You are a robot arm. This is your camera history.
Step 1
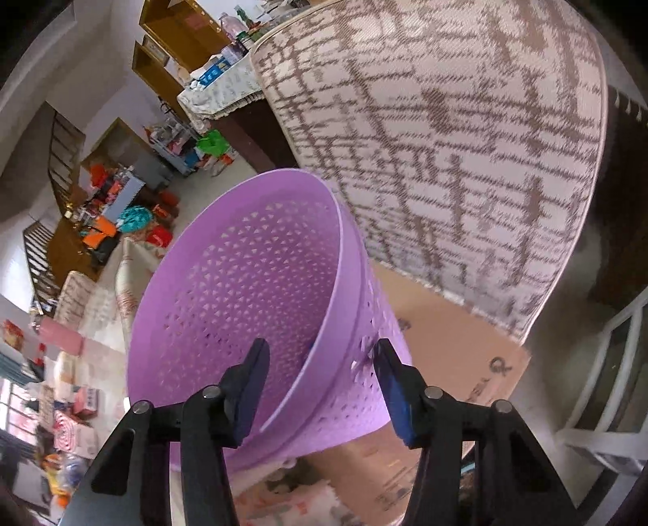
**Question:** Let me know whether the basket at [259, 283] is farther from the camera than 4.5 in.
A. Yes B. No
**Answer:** A

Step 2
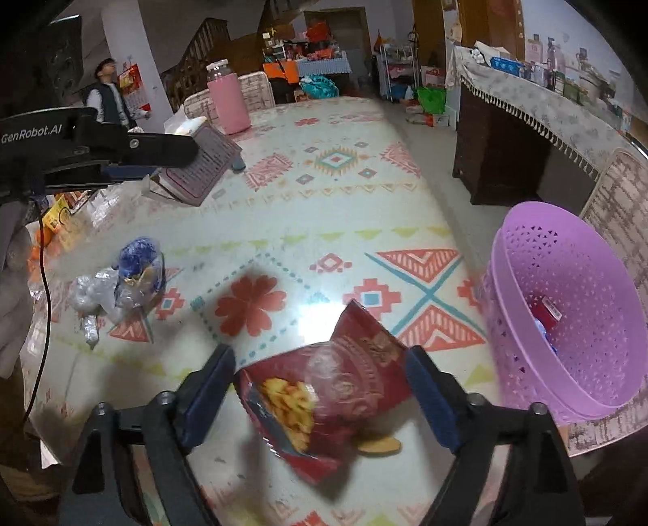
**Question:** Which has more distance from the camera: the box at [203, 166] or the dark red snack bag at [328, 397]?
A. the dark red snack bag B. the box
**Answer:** B

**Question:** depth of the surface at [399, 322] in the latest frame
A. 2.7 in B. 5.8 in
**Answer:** B

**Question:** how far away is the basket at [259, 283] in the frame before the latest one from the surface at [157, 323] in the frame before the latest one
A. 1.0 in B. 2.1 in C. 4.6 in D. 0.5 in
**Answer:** C

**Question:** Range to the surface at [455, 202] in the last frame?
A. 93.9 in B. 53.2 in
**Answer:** B

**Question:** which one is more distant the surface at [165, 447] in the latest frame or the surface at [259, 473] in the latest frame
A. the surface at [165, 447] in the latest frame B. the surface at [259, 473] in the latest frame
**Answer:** B

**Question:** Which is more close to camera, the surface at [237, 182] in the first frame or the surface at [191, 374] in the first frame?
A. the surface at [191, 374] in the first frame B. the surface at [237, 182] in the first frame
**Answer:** A

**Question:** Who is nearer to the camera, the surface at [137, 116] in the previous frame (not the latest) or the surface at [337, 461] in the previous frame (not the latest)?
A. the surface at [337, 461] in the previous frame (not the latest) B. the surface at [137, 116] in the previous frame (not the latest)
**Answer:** A

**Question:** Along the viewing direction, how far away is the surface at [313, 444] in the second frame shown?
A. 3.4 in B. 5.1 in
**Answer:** A

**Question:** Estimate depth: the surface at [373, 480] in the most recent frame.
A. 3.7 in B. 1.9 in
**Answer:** A

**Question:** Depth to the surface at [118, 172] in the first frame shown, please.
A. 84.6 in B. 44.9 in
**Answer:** A

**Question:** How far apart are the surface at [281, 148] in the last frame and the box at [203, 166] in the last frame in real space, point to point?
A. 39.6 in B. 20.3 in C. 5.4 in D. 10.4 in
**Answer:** D

